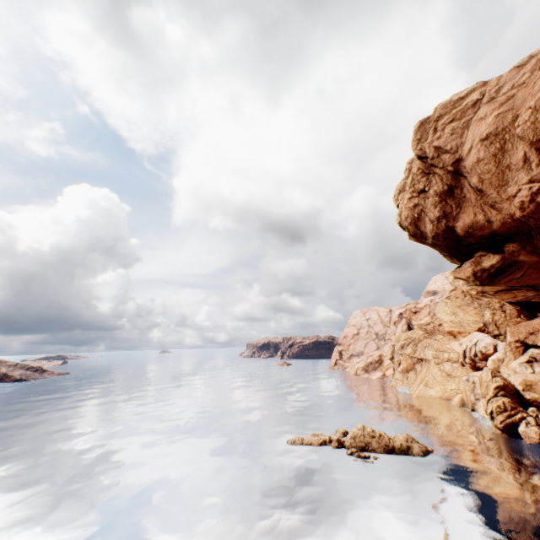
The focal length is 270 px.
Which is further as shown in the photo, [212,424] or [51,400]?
[51,400]

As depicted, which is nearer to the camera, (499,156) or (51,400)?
(499,156)

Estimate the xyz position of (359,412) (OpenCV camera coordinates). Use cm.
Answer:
(1684, 2664, 5059)

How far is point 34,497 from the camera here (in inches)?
989

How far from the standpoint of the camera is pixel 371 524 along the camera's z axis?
20.3 m

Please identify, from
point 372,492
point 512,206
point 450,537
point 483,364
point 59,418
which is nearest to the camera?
point 512,206

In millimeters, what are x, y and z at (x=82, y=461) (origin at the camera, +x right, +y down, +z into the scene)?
(-22685, 23092, 32625)

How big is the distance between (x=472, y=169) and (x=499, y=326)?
54.6m

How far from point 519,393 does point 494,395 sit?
380 centimetres

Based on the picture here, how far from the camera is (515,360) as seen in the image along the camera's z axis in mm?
43906

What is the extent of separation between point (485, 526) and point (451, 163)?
26960 millimetres

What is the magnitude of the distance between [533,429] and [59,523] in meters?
51.8

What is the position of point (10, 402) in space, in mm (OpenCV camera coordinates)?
(-65404, 33287, 68062)

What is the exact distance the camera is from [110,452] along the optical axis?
115 feet

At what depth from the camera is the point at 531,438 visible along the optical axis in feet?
112

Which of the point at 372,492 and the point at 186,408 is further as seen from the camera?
the point at 186,408

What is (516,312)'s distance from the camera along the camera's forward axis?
52.4 metres

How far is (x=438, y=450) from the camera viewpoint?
1302 inches

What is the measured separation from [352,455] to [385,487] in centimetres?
705

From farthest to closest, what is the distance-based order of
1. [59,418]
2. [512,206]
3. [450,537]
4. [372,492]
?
[59,418], [372,492], [450,537], [512,206]

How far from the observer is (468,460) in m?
30.2

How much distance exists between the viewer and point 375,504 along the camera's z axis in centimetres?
2272

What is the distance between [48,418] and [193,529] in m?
49.8
